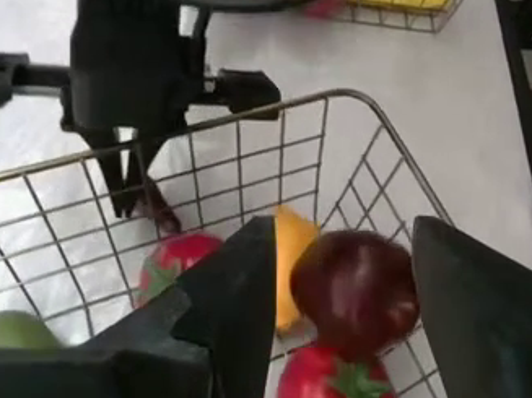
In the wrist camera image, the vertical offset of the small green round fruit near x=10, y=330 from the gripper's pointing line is 14.1 cm down.
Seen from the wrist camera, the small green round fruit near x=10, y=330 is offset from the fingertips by 17.3 cm left.
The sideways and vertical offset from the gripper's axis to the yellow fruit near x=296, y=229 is 1.1 cm left and 8.9 cm down.
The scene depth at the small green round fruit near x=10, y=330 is 29.6 cm.
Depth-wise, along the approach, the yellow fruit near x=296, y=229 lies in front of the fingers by 17.0 cm.
